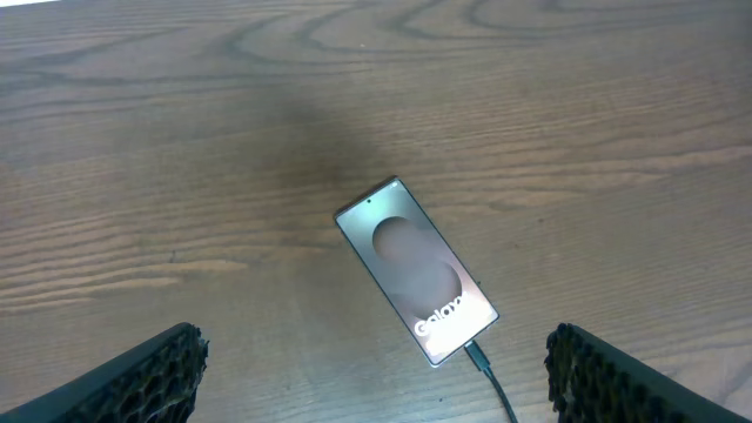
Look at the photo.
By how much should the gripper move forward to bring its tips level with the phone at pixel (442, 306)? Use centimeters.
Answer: 20.1cm.
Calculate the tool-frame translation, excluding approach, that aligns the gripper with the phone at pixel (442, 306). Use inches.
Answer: Right: 2.3in and down: 6.1in.
